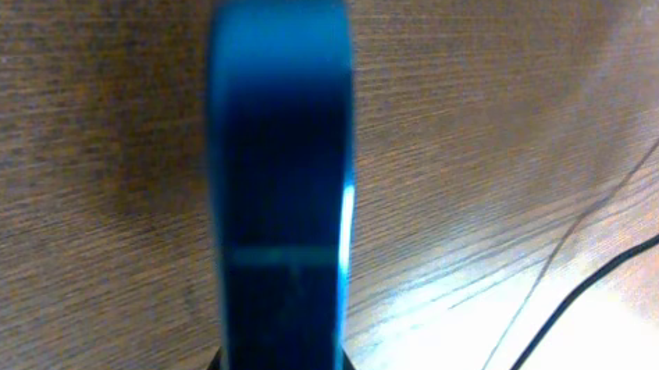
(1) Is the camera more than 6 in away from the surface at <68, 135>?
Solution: No
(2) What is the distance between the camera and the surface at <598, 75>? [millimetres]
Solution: 224 mm
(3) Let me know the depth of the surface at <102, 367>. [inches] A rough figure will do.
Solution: 4 in
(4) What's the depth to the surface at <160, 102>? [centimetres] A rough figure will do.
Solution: 9 cm
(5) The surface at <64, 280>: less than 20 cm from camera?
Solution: Yes
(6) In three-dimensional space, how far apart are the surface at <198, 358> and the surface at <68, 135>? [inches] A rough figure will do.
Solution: 3 in
